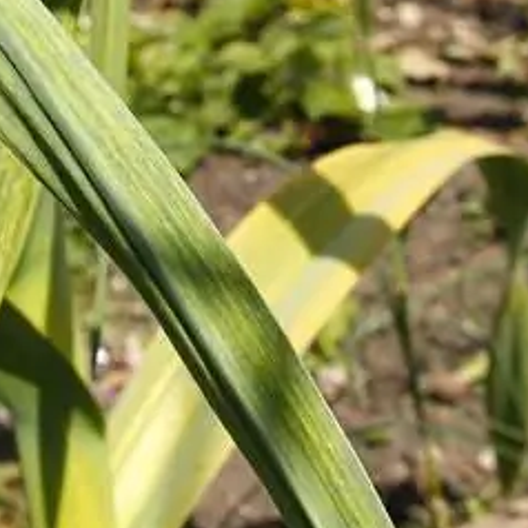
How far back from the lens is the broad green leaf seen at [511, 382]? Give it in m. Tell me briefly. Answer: Estimated at 1.73 m.
